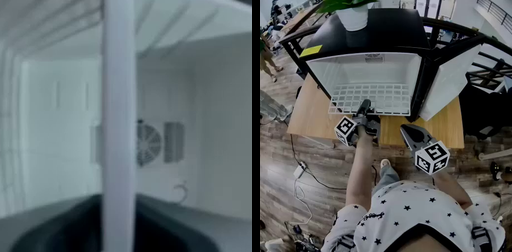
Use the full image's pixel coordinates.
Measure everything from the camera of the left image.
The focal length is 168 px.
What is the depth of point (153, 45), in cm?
26.0
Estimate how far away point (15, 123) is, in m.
0.292
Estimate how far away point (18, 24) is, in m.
0.186
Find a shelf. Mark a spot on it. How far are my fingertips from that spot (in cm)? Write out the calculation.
Where the fingertips would meet: at (119, 187), depth: about 11.0 cm
Shelf: at (118, 49), depth: about 7.3 cm
Forward = object depth - fingertip depth = 7.3 - 11.0 = -3.7 cm
Right of the fingertips: about -0.3 cm
Down from the fingertips: about -8.0 cm
Total distance = sqrt(forward^2 + right^2 + down^2) = sqrt((-3.7)^2 + (-0.3)^2 + (-8.0)^2) = 8.8 cm
